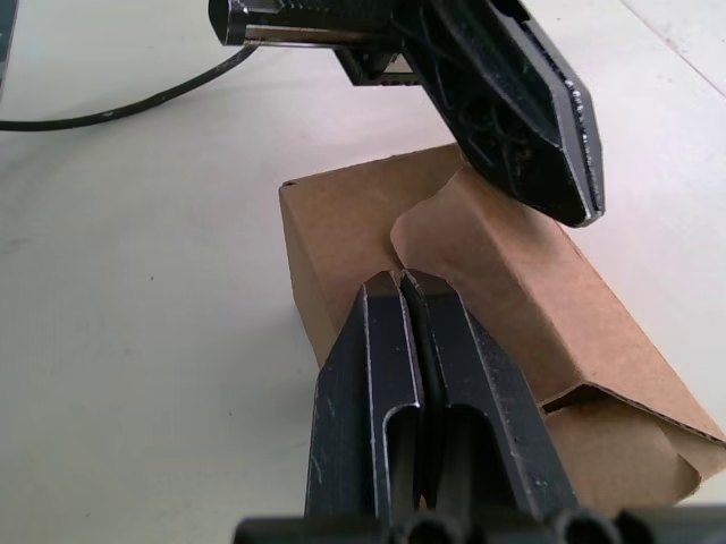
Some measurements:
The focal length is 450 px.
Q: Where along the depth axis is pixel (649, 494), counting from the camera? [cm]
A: 8.3
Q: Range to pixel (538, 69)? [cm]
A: 9.9
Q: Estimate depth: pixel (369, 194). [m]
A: 0.123
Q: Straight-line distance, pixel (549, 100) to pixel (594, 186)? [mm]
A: 22
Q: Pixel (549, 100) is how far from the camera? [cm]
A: 9.8
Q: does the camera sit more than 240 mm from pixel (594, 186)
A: no
